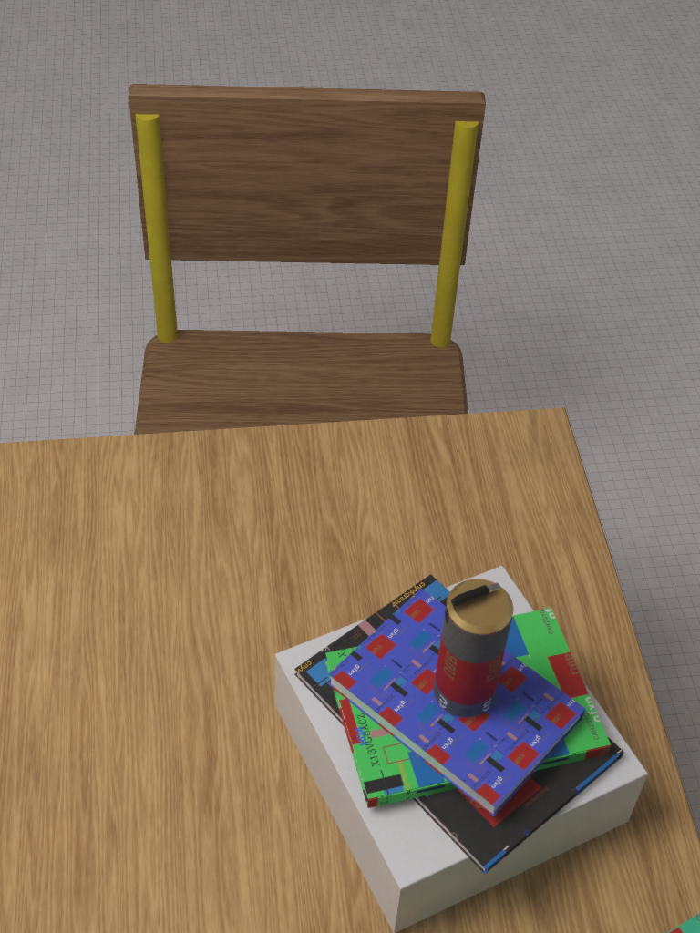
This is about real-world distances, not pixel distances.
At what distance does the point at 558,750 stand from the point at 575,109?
2221mm

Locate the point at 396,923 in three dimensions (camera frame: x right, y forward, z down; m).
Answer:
(0.040, 1.127, 0.388)

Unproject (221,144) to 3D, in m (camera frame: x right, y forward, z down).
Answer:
(-0.156, 1.606, -0.390)

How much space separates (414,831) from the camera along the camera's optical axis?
3.631ft

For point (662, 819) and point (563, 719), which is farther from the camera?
point (662, 819)

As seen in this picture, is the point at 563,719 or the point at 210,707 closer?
the point at 563,719

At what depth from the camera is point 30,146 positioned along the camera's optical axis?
288.7cm

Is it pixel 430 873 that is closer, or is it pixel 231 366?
pixel 430 873

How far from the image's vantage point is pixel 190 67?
311.0cm

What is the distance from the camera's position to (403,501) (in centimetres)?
146.3

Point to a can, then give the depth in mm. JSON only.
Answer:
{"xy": [472, 650], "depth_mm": 1051}

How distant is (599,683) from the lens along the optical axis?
1317 millimetres

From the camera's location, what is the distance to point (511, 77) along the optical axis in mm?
3131

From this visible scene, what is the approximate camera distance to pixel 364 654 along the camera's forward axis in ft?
3.839

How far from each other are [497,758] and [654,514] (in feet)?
4.045

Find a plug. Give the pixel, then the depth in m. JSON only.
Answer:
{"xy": [474, 594], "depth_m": 1.042}

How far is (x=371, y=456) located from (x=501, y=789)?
510 millimetres

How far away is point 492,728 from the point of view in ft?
3.694

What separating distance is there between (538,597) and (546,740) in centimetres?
28.1
